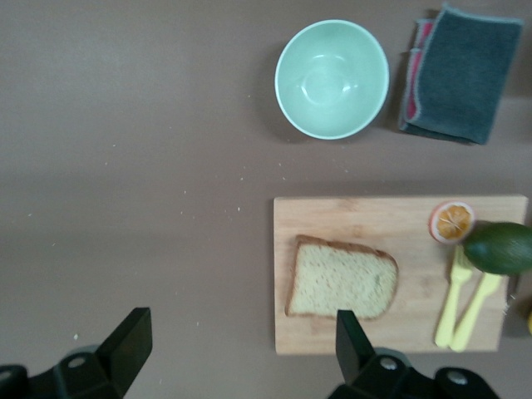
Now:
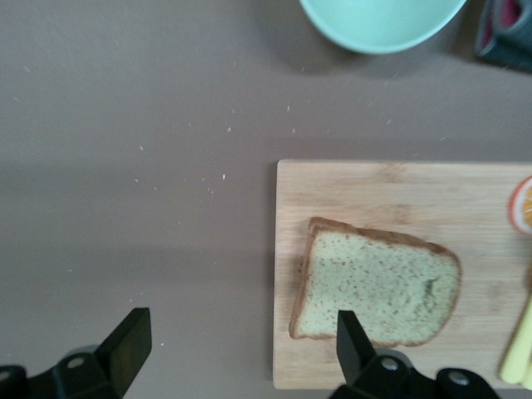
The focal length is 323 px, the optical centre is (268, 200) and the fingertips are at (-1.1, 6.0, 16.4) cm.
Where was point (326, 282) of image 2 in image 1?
[307, 277]
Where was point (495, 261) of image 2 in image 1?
[424, 261]
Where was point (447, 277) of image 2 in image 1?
[389, 273]
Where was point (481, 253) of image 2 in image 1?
[413, 256]
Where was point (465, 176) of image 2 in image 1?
[398, 205]
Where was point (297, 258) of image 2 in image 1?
[288, 262]
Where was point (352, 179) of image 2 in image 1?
[323, 210]
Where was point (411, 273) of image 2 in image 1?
[363, 270]
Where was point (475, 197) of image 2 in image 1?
[406, 219]
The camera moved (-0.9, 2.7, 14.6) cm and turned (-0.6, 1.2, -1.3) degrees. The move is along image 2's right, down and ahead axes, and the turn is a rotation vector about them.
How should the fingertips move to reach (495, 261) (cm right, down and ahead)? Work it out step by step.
Same point in image 1: (424, 261)
Lens distortion: small
Corrected for the turn = (424, 261) rotated by (0.6, -1.2, 1.3) degrees = (414, 260)
Parallax in x = 414 - 495 = -81 px
Pixels from centre = 414 - 268 = 146 px
Depth = (focal length * move right - pixels from centre * move ahead) / parallax = (323 * (-0.9) - 146 * 14.6) / (-81) = (-290.7 - 2131.6) / (-81) = -2422.3 / (-81) = 29.9 cm
Right of the camera ~ 21.4 cm
Down from the camera ~ 5.7 cm
Offset = (right, down, depth) - fingertips = (21.4, 5.7, 29.9) - (-1.1, 6.0, 16.4) = (22.5, -0.3, 13.5) cm
Between the fingers? no
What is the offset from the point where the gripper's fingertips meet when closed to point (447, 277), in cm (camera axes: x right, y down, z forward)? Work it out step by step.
Same point in image 1: (389, 273)
Lens distortion: small
Corrected for the turn = (389, 273) rotated by (0.6, -1.2, 1.3) degrees = (379, 272)
Parallax in x = 379 - 447 = -68 px
Pixels from centre = 379 - 268 = 111 px
Depth = (focal length * move right - pixels from centre * move ahead) / parallax = (323 * (-0.9) - 111 * 14.6) / (-68) = (-290.7 - 1620.6) / (-68) = -1911.3 / (-68) = 28.1 cm
Right of the camera ~ 15.8 cm
Down from the camera ~ 6.7 cm
Offset = (right, down, depth) - fingertips = (15.8, 6.7, 28.1) - (-1.1, 6.0, 16.4) = (16.9, 0.7, 11.7) cm
Between the fingers? no
